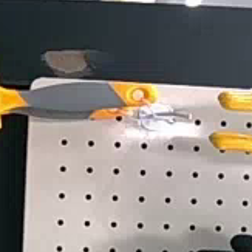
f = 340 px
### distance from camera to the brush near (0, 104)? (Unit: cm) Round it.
26 centimetres

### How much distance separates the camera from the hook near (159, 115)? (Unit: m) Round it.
0.37 metres

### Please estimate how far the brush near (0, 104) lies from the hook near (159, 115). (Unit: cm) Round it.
18 centimetres

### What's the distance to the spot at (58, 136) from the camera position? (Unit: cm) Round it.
36 centimetres

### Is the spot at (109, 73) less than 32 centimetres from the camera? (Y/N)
N

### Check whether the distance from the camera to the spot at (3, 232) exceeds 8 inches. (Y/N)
Y

